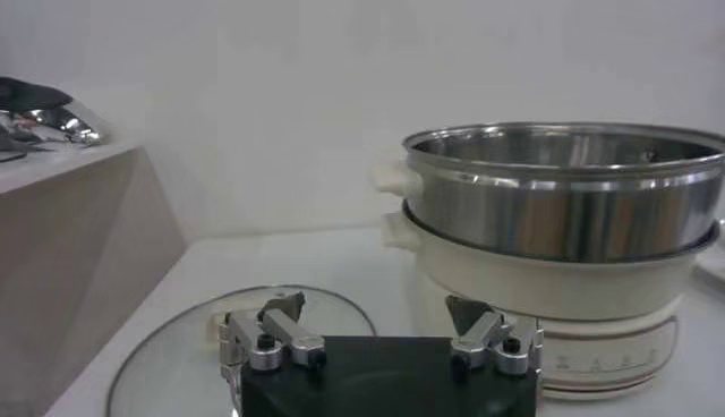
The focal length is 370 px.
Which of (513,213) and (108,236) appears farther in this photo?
(108,236)

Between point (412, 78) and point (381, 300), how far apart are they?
0.407 metres

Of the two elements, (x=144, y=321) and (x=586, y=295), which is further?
(x=144, y=321)

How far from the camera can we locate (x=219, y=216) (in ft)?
2.452

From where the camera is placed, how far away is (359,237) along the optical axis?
0.715 metres

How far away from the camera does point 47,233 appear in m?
0.738

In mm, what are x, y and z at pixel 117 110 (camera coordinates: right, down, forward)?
(-448, -180, 669)

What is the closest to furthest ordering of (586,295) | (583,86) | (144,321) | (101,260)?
(586,295) < (144,321) < (583,86) < (101,260)

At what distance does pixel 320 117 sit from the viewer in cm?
69.5

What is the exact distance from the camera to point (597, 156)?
461 millimetres

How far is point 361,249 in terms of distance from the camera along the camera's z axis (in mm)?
664

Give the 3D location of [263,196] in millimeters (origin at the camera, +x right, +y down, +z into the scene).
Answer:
(-200, -27, 738)

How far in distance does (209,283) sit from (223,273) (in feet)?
0.108

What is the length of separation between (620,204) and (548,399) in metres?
0.211

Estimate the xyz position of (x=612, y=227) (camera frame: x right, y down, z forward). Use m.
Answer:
(0.175, 0.012, 0.260)

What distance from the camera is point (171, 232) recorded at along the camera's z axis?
75.3 cm

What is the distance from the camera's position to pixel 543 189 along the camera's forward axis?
10.64 inches

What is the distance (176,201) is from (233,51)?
1.008 ft

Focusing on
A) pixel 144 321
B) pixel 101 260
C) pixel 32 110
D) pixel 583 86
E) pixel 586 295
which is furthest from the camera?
pixel 101 260

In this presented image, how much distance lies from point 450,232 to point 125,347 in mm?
425

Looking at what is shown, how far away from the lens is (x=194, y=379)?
0.406 meters

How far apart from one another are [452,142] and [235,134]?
0.414 m

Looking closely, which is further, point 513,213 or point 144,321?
point 144,321
